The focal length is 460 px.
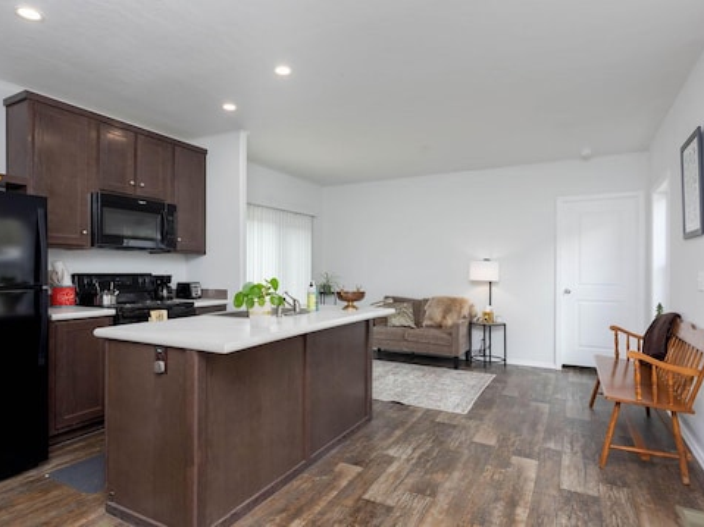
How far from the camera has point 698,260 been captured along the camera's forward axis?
9.87ft

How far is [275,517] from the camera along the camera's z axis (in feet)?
7.16

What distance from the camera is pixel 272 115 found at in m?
3.88

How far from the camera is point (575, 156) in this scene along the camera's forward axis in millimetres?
5424

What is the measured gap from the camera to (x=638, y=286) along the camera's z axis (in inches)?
209

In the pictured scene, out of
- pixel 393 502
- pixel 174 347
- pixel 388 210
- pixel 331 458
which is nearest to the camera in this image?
pixel 174 347

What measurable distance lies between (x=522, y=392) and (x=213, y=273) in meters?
3.22

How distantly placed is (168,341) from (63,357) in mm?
1562

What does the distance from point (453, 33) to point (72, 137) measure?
9.08 feet

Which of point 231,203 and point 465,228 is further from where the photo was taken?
point 465,228

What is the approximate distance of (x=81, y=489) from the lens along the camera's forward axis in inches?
93.6

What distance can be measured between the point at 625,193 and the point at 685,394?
3.16m

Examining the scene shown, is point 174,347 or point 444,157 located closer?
point 174,347

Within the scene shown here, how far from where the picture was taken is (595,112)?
395 centimetres

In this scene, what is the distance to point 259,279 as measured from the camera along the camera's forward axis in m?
5.85

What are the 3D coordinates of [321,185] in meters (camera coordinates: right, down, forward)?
(-0.50, -1.21, 7.11)

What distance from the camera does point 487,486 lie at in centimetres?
258

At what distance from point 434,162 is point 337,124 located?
191cm

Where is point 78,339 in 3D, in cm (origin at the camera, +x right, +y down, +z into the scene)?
(-188, 52, 302)

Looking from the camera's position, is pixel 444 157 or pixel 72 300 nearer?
pixel 72 300

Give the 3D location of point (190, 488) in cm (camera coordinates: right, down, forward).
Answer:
(-70, 97, 193)

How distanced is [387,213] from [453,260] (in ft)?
3.93

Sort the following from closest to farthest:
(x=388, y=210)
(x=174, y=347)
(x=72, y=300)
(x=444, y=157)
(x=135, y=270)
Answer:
1. (x=174, y=347)
2. (x=72, y=300)
3. (x=135, y=270)
4. (x=444, y=157)
5. (x=388, y=210)
